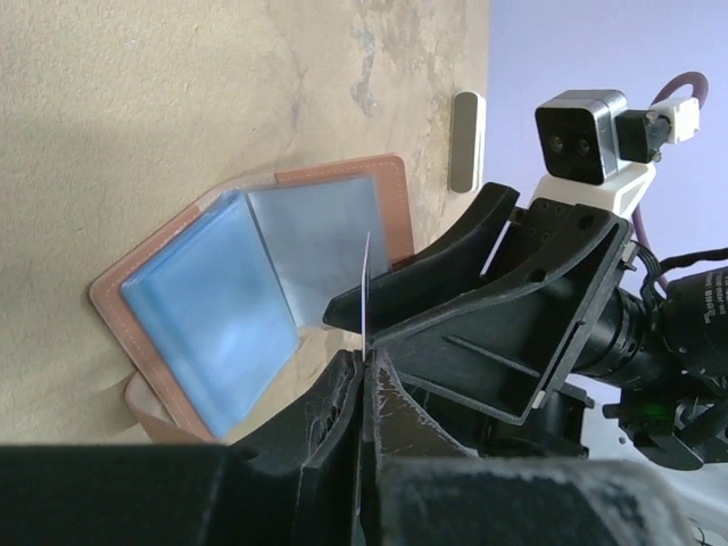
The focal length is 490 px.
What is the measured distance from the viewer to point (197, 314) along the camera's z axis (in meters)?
0.207

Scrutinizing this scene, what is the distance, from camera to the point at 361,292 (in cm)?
23.7

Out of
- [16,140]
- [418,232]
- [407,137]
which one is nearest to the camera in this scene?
[16,140]

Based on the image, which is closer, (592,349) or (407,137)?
(592,349)

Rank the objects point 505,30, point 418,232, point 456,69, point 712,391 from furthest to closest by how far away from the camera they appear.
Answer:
point 505,30, point 456,69, point 418,232, point 712,391

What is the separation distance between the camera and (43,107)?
15.5 centimetres

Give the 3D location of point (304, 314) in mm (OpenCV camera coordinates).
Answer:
(-32, 22, 266)

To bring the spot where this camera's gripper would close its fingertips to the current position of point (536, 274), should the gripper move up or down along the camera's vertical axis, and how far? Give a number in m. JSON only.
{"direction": "up", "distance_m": 0.026}

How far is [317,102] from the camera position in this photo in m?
0.288

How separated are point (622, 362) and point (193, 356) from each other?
223 mm

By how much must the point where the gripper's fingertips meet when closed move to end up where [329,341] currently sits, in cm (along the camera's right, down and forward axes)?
(-2.3, 2.0, 18.1)

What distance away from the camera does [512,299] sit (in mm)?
205

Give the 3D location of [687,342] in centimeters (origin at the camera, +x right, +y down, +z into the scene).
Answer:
(17.2, 3.7, 24.9)

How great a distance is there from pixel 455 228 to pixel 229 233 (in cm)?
11.7

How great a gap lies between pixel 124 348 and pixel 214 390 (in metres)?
0.049

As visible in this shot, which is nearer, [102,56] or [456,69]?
[102,56]

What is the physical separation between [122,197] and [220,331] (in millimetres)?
70

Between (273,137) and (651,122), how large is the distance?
18.3cm

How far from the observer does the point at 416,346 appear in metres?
0.200

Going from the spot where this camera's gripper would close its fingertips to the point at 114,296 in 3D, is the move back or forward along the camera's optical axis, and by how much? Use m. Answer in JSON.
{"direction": "forward", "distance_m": 0.030}

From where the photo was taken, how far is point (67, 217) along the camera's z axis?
165 millimetres

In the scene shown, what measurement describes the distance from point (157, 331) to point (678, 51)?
620 mm

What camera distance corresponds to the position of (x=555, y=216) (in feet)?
0.779

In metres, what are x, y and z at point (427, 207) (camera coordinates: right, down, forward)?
(0.062, -0.063, 0.474)

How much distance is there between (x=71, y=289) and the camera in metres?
0.168

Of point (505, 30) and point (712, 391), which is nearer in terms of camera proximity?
point (712, 391)

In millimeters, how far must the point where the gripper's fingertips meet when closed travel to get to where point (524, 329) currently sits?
94
